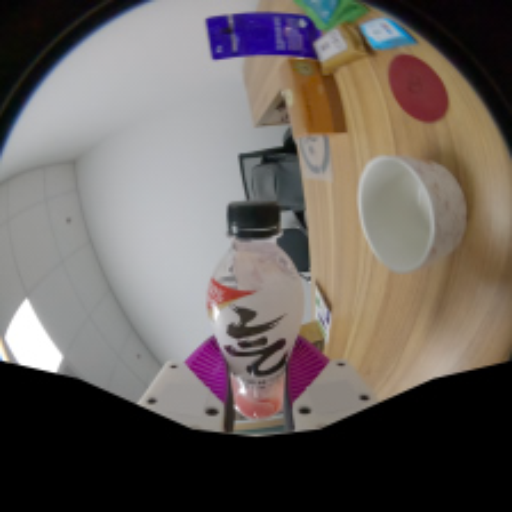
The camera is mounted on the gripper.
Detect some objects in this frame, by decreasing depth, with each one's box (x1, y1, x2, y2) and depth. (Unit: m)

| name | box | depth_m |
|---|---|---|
| black office chair | [238, 130, 311, 274] | 1.082 |
| brown cardboard box | [299, 320, 325, 352] | 0.675 |

